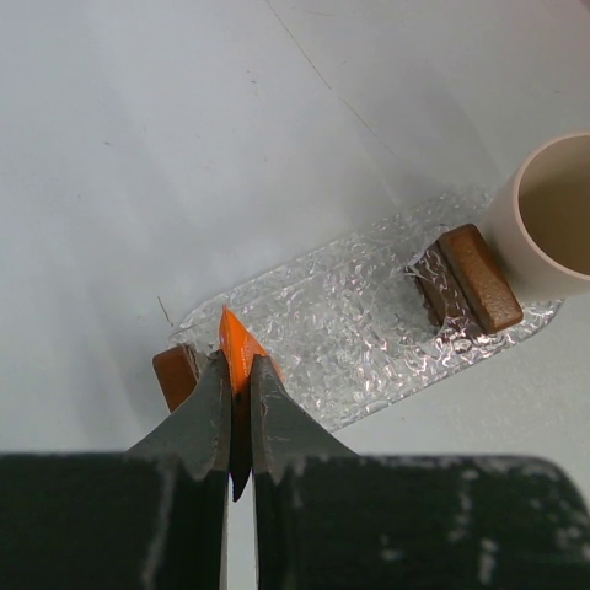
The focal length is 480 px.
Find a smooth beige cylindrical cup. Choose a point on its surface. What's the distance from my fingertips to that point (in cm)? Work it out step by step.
Where the fingertips would meet: at (243, 355), depth ≈ 14.9 cm
Smooth beige cylindrical cup: at (561, 226), depth ≈ 29.2 cm
Forward = object depth − fingertip depth = 29.2 − 14.9 = 14.3 cm
Right of the fingertips ≈ 19.3 cm
Down from the fingertips ≈ -6.2 cm
Distance = √(forward² + right² + down²) = √(14.3² + 19.3² + (-6.2)²) = 24.8 cm
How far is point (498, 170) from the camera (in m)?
0.348
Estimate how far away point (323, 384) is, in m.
0.321
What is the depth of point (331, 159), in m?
0.360
